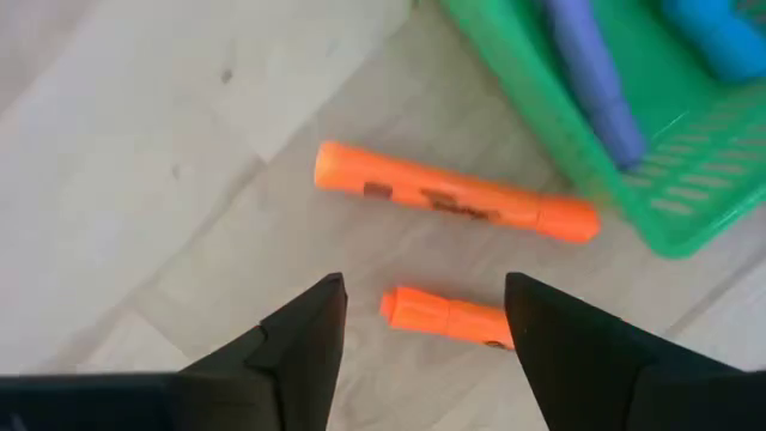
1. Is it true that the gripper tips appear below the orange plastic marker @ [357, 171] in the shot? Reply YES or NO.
YES.
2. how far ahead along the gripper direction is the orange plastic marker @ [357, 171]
Around 51 mm to go.
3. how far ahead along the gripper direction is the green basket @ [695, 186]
Around 29 mm to go.
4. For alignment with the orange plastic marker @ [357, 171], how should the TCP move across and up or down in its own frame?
Shift 22 mm to the left and 21 mm up.
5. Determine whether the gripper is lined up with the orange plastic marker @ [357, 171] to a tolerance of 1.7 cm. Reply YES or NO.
NO
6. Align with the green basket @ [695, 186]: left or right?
It's right for the green basket @ [695, 186].
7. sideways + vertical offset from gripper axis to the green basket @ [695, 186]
Aligning the claw with the green basket @ [695, 186] in the gripper frame takes 94 mm to the right and 22 mm up.
